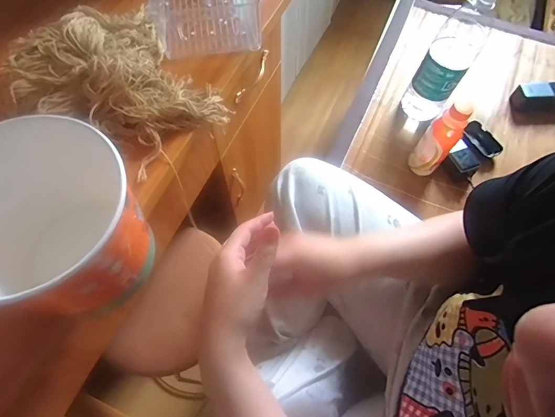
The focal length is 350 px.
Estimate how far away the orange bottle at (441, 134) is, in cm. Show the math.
Endpoints: (470, 101), (413, 172)
True size ≈ 19.5 cm
Size in the image = √((470 - 413)² + (172 - 101)²) = 91 px
Depth = focal length × true size / size in the image = 350 × 19.5 / 91 = 75.0 cm
